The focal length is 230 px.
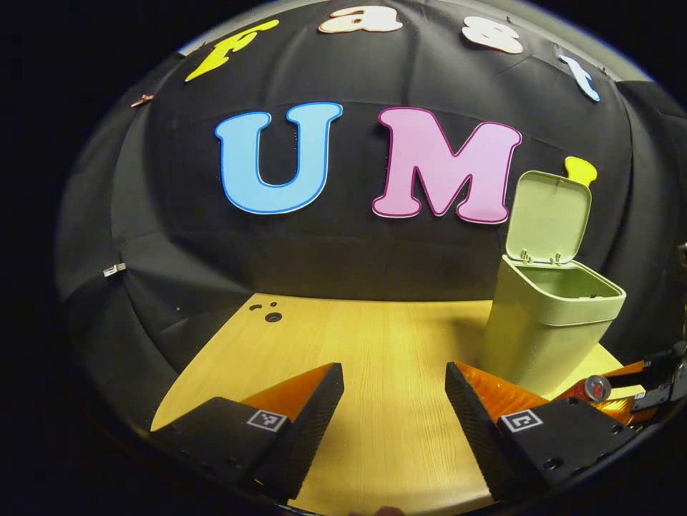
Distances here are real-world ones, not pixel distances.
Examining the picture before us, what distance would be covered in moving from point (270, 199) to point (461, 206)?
44.1 cm

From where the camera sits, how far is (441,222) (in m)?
0.507

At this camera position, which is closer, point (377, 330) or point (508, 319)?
point (508, 319)

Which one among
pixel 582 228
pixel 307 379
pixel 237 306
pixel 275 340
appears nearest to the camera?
pixel 307 379

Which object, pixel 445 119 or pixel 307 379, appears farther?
pixel 445 119

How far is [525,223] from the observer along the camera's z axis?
1.067ft

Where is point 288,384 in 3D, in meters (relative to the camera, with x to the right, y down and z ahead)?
(-0.036, 0.081, 0.112)

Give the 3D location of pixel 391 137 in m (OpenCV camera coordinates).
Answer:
(0.087, -0.289, 0.414)

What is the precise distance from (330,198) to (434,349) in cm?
47.1

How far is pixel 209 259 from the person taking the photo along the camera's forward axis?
63.1 centimetres

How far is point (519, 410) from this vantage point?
57 mm

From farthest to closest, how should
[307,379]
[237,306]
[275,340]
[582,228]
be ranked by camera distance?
[237,306] > [275,340] > [582,228] > [307,379]

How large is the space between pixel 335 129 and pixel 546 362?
2.082 ft

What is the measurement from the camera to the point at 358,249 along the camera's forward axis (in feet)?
1.897

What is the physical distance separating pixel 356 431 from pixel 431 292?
0.482 metres

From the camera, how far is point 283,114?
0.410 metres

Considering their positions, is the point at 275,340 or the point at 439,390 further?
the point at 275,340

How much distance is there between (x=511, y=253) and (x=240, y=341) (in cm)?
68.2

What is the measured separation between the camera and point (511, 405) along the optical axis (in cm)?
6.3

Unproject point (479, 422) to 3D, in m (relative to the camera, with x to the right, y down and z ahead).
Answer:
(0.052, 0.081, 0.061)

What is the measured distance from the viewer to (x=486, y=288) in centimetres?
58.0

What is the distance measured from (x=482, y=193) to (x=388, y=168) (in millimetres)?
228

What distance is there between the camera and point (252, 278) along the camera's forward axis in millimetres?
687
